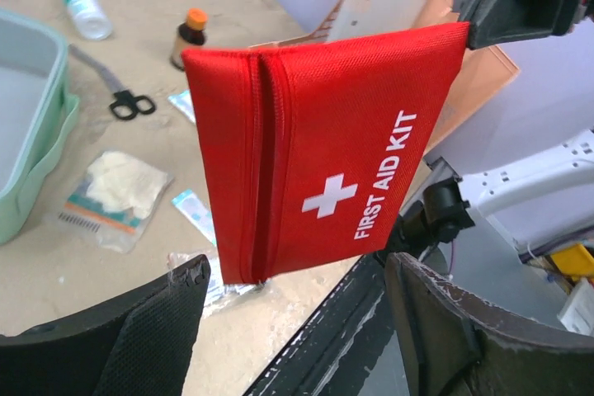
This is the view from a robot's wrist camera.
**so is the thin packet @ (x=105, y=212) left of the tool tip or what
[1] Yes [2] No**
1

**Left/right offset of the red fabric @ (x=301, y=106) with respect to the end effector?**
Left: 1 millimetre.

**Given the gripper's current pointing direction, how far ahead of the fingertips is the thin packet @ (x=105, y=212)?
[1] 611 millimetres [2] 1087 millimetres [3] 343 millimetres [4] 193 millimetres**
4

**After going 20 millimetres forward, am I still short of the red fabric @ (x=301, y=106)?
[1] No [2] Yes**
2

